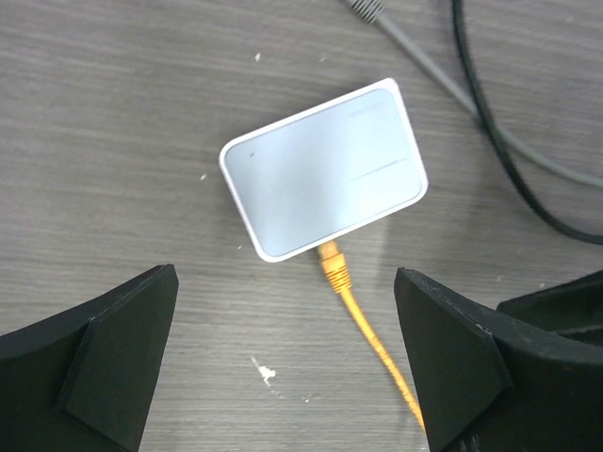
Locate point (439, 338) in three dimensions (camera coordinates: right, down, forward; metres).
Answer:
(0.036, 0.030, 0.108)

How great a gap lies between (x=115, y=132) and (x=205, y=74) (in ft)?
0.191

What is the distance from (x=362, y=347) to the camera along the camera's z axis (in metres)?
0.265

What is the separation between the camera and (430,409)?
11.6 cm

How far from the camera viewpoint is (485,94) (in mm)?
254

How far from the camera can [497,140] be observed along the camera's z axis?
0.254 m

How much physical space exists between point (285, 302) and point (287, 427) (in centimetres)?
8.6

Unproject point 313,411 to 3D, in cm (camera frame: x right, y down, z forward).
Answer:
(0.8, 12.2, 26.6)

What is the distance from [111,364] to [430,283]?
0.091 m

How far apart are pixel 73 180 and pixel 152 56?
79mm

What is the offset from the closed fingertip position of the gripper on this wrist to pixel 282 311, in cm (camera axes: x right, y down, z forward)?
(-0.5, 3.4, 10.2)

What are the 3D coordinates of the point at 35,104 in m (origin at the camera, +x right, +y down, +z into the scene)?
(-0.139, -0.064, 0.207)

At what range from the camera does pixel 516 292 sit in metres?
0.281

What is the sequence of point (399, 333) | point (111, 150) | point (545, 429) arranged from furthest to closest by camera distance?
1. point (399, 333)
2. point (111, 150)
3. point (545, 429)

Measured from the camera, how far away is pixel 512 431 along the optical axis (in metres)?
0.073

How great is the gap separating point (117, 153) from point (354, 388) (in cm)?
20.6

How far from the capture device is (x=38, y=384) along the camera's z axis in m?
0.069

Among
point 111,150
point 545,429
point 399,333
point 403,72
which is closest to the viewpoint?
point 545,429

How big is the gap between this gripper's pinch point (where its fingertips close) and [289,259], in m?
0.097

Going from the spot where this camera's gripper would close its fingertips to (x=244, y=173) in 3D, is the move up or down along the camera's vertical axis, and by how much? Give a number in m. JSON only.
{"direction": "up", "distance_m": 0.046}

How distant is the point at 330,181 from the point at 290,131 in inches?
1.33

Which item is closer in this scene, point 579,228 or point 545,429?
point 545,429

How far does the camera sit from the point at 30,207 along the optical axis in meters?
0.215

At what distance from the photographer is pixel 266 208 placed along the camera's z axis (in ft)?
0.708

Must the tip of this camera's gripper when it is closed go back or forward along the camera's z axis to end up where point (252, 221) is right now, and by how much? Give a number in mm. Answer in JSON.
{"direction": "forward", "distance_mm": 67}

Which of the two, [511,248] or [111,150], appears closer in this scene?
[111,150]
